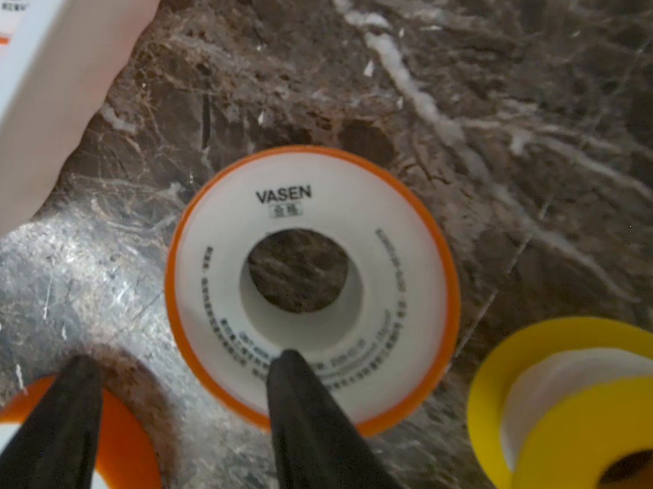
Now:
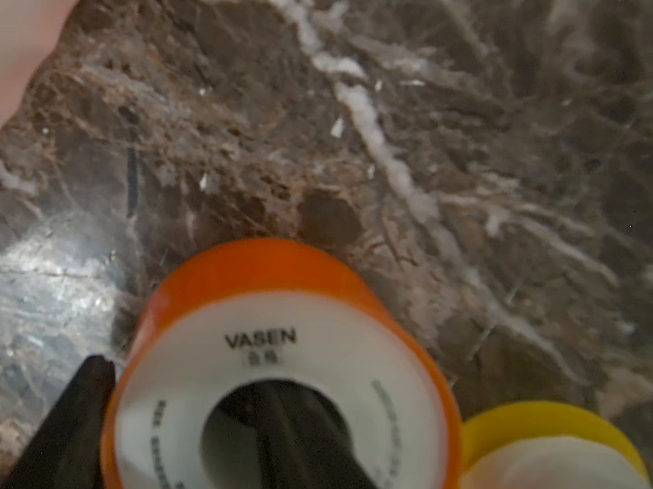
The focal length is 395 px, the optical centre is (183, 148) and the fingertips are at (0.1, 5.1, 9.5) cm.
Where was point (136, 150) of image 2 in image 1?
[209, 95]
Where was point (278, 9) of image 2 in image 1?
out of view
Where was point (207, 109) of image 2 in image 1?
[262, 61]
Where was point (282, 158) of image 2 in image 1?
[324, 95]
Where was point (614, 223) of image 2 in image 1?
[640, 140]
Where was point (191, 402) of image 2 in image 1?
[232, 248]
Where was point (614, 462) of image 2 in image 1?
out of view
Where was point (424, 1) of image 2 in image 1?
out of view
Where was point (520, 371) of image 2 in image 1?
[562, 286]
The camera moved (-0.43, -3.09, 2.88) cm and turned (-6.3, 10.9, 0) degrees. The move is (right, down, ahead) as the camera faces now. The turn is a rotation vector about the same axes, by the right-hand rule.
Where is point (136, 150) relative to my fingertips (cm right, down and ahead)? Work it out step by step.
Same point in image 1: (209, 95)
Lens distortion: small
Corrected for the turn = (209, 95) rotated by (6.3, -10.9, 0) degrees = (133, 49)
Shift in y = 49 - 150 = -101 px
Pixels from centre = 49 - 148 = -99 px
Depth = (focal length × move down - pixels from centre × move ahead) / shift = (395 × (-3.09) - (-99) × 2.88) / (-101) = (-1220.55 - (-285.12)) / (-101) = -935.43 / (-101) = 9.3 cm
Right of the camera = (x - centre x) × depth / focal length = (136 - 183) × 9.3 / 395 = -1.1 cm
Down from the camera = (y - centre y) × depth / focal length = (150 - 148) × 9.3 / 395 = 0.0 cm
From the fingertips = (right, down, depth) - fingertips = (-1.1, 0.0, 9.3) - (0.1, 5.1, 9.5) = (-1.2, -5.1, -0.2) cm
Would closing now pinch that exact spot? no
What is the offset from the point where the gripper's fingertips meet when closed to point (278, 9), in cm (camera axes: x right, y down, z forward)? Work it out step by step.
Same point in image 1: out of view, so can't triangulate
Depth ≈ 9.0 cm
Right of the camera ≈ 2.2 cm
Down from the camera ≈ -3.0 cm
From the fingertips = (right, down, depth) - fingertips = (2.2, -3.0, 9.0) - (0.1, 5.1, 9.5) = (2.1, -8.1, -0.5) cm
Would closing now pinch that exact spot? no
